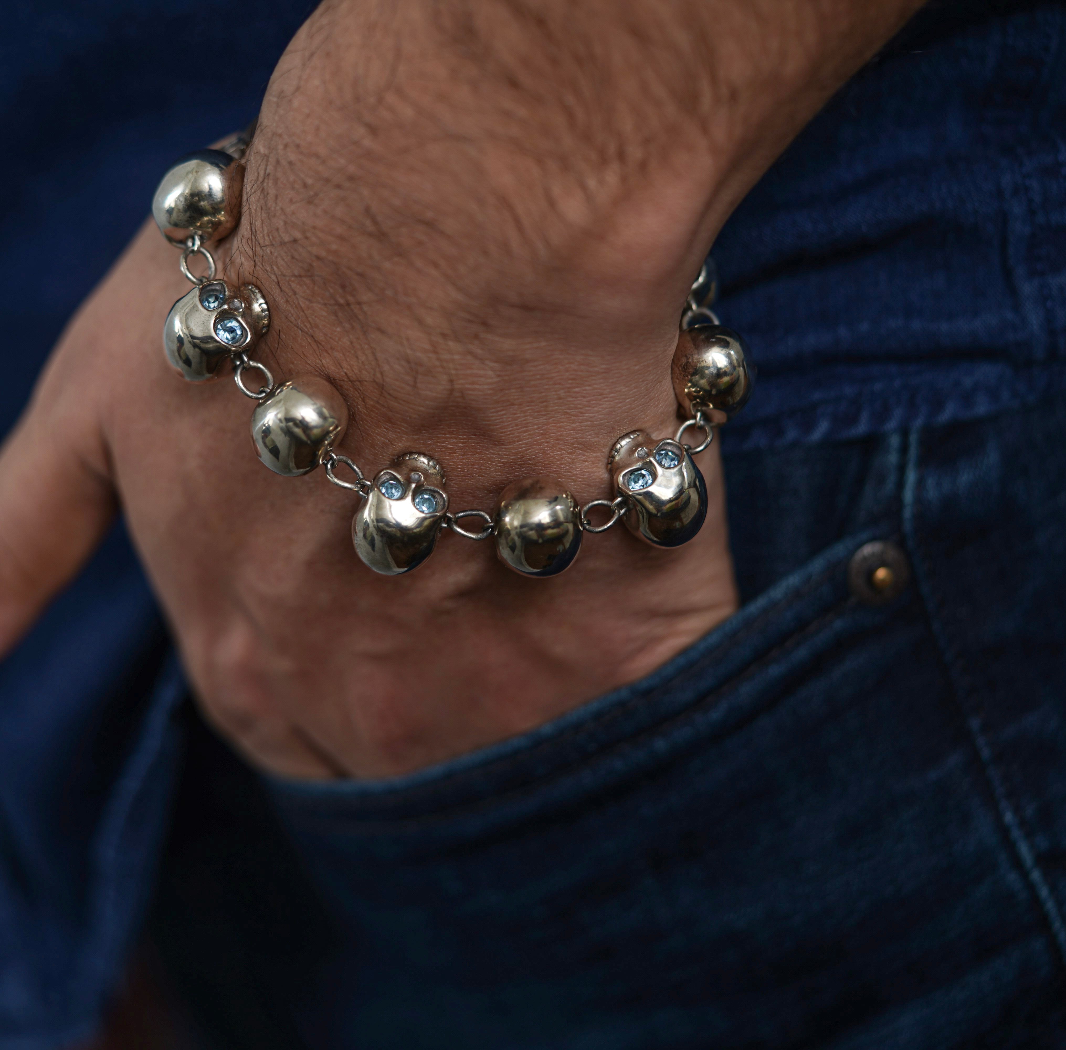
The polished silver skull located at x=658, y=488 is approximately 1 centimeter in width.
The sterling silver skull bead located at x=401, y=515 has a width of 1 centimeter.
